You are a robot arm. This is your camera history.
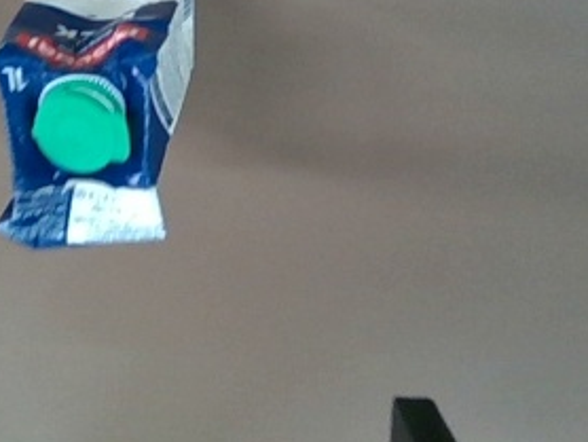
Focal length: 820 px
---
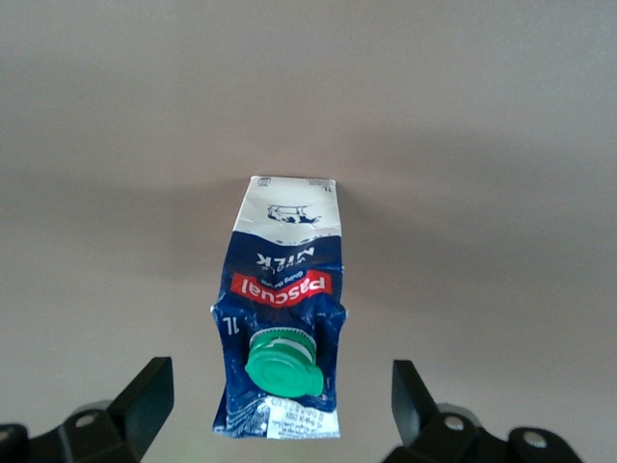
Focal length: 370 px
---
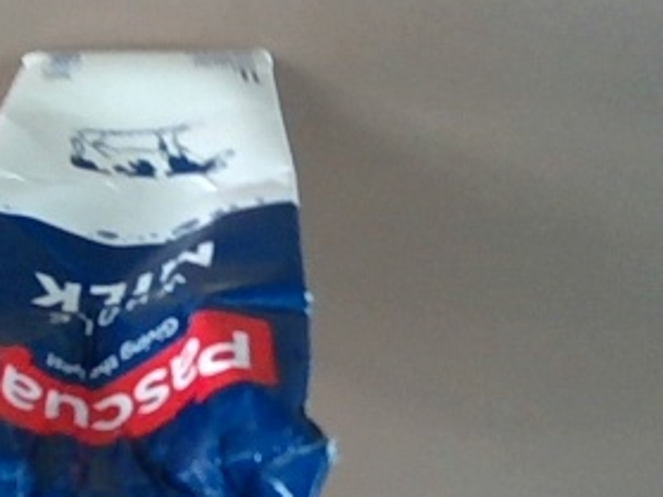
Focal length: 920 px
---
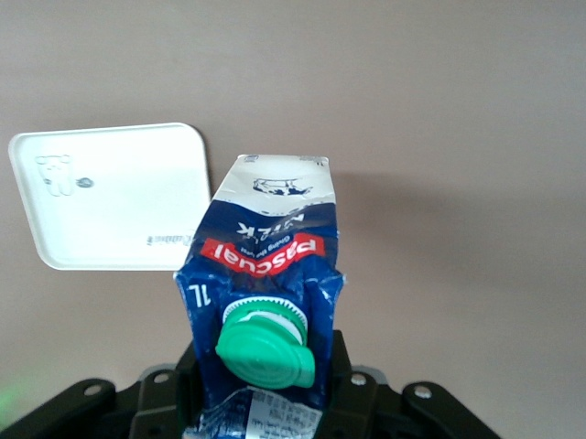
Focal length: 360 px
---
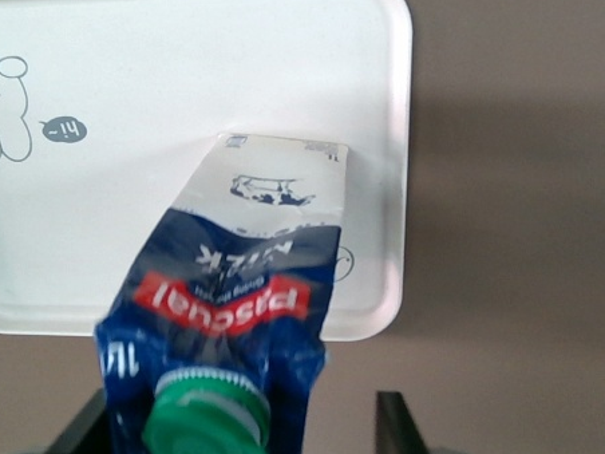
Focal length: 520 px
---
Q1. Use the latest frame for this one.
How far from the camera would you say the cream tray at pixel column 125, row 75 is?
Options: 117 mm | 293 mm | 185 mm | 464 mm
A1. 293 mm

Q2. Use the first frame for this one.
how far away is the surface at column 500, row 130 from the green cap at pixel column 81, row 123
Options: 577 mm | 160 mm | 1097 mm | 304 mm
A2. 304 mm

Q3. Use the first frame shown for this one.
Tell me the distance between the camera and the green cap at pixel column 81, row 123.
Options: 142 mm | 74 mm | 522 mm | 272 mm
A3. 272 mm

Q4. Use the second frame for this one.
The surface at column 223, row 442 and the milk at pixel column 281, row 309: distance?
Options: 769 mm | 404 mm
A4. 404 mm

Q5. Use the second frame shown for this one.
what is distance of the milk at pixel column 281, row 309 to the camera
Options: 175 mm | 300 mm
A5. 175 mm

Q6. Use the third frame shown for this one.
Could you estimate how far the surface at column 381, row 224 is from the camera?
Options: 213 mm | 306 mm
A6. 306 mm

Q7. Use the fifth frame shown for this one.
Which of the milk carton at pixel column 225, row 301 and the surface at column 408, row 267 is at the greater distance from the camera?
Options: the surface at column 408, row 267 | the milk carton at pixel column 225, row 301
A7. the surface at column 408, row 267

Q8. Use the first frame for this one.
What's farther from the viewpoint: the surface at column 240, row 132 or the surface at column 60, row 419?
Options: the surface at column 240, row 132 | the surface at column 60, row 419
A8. the surface at column 60, row 419

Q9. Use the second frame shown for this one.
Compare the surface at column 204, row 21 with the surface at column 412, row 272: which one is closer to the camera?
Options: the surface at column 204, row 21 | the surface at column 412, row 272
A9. the surface at column 204, row 21

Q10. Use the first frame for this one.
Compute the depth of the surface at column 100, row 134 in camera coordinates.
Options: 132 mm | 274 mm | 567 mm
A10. 274 mm

